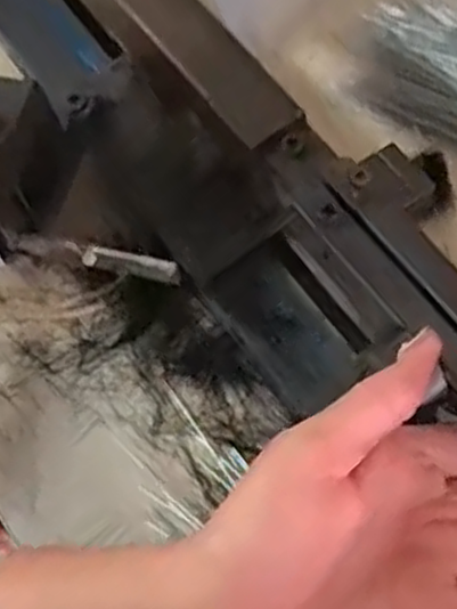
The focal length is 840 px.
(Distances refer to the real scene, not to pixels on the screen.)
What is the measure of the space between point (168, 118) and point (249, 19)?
0.331ft

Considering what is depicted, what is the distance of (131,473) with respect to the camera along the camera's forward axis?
0.459 meters

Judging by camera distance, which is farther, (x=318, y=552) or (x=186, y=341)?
(x=186, y=341)

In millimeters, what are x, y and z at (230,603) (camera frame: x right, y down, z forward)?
(1, 95, 263)

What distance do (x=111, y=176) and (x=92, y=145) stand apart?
0.82 inches

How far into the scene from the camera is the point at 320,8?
56.6cm

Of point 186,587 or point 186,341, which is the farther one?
point 186,341

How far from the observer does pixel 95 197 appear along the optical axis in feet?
1.617

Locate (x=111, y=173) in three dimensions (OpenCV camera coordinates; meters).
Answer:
(-0.066, -0.074, 0.489)

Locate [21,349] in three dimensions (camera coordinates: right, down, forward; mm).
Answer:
(-122, 27, 505)

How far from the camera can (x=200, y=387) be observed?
1.575 feet

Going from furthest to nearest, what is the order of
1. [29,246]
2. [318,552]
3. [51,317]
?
1. [51,317]
2. [29,246]
3. [318,552]

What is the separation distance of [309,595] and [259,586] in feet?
0.054

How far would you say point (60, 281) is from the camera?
51.6cm

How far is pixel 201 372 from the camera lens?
482 millimetres

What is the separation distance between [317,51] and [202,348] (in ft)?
0.694

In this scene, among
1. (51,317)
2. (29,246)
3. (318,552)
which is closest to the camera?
(318,552)

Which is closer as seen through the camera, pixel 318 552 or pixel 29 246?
pixel 318 552

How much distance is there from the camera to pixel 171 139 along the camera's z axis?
47.3cm

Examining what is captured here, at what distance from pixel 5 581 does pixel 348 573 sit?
0.126 m

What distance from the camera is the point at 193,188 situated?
0.472 meters

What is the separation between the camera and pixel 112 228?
49.1 centimetres

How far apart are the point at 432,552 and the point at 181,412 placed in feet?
0.714
